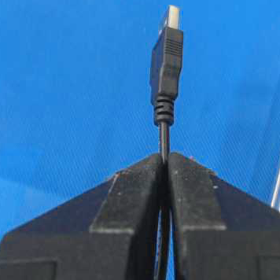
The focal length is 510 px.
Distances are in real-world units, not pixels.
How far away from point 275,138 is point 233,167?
0.025 meters

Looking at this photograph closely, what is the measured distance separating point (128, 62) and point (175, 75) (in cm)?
10.9

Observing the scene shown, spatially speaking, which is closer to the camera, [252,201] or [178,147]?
[252,201]

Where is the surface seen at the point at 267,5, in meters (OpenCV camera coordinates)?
(0.066, -0.070, 0.264)

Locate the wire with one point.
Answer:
(167, 57)

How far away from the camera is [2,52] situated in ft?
0.852

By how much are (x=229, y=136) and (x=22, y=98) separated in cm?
10.1

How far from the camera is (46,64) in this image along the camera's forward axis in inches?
10.09

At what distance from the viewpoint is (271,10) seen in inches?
10.35

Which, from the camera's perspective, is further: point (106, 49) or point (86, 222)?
point (106, 49)

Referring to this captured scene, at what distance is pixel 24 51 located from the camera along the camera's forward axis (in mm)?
259

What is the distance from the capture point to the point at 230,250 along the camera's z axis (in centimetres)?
8.4

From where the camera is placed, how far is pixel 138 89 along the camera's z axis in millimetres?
249

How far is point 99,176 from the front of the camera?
0.767 ft

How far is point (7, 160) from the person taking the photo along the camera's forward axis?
0.238m

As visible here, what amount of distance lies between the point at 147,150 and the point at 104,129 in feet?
0.076

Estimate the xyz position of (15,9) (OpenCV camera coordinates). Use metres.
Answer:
(-0.064, -0.067, 0.269)

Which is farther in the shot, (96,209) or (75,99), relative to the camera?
(75,99)
